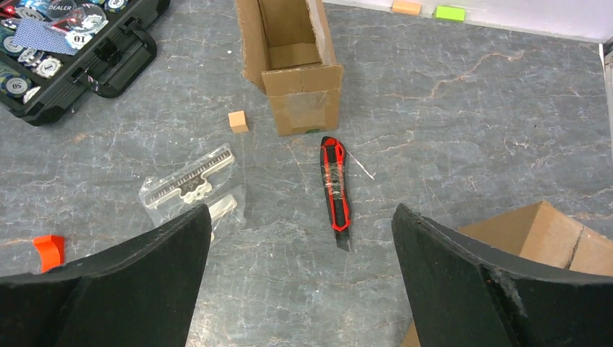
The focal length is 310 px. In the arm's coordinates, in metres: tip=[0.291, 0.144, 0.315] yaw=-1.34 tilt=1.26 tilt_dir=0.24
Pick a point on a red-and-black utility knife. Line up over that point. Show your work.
Red-and-black utility knife: pixel (335, 194)
Where the gripper would land: (314, 265)
Error right in the picture ≈ 0.031 m
Error up in the picture ≈ 0.096 m
Picture right, in the arm's axes = (cos(yaw), sin(yaw)) = (cos(-1.34), sin(-1.34)) = (0.229, -0.973)
Picture up, in the arm's axes = (-sin(yaw), cos(yaw)) = (0.973, 0.229)
Move = error right * picture right + error up * picture up = 0.031 * (0.229, -0.973) + 0.096 * (0.973, 0.229) = (0.101, -0.008) m
Target = tip + move = (0.291, 0.144) + (0.101, -0.008) = (0.392, 0.136) m
Distance to move = sqrt(0.101^2 + (-0.008)^2) = 0.101 m
Lined up before moving (within 0.02 m)? 0.101 >= 0.02, so no
